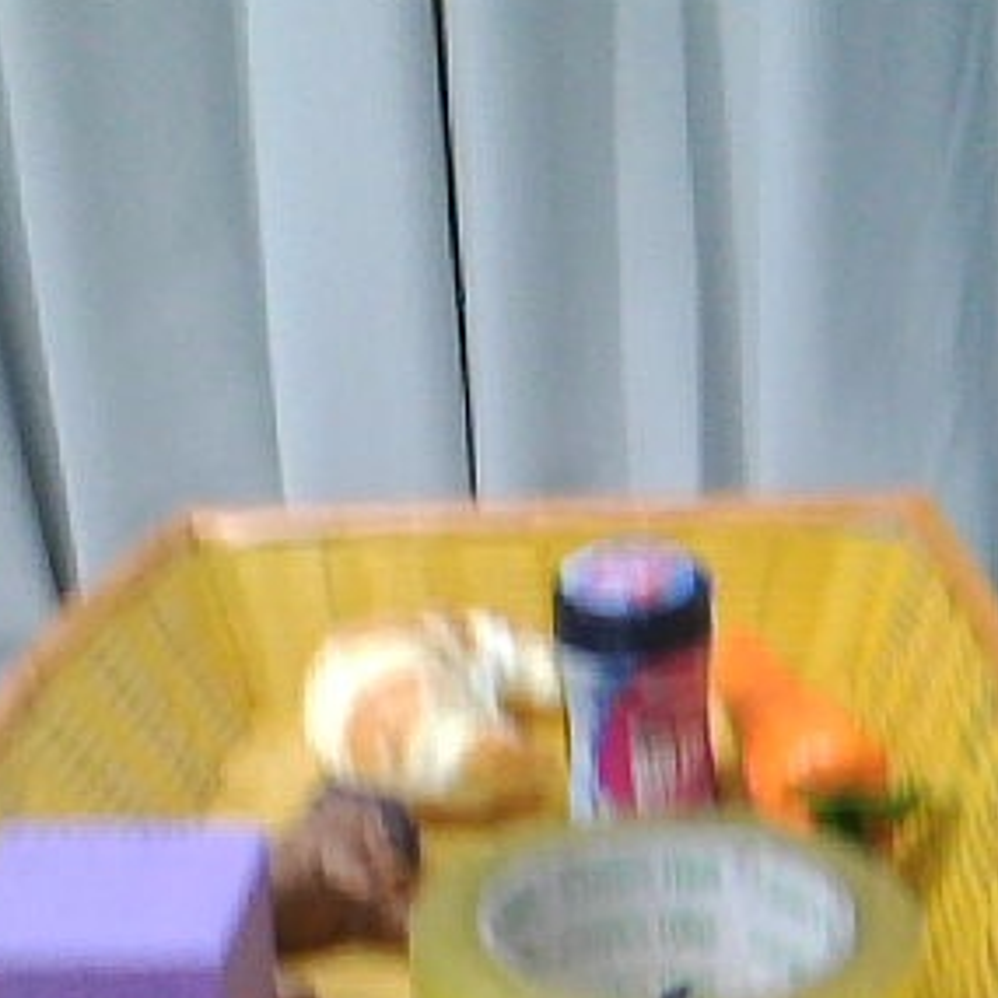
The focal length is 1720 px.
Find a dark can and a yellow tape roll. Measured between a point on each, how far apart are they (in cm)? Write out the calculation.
Dark can: pixel (632, 597), depth ≈ 50.5 cm
Yellow tape roll: pixel (555, 936), depth ≈ 40.7 cm
Difference in the image plane ≈ 9.0 cm
Depth difference = 50.5 - 40.7 = 9.8 cm
Total distance = √(difference in the image plane² + depth difference²) = √(9.0² + 9.8²) = 13.3 cm
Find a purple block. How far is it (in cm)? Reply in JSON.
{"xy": [103, 954], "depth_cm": 34.5}
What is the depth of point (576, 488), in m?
0.788
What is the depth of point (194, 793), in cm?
56.5
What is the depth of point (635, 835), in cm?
41.2
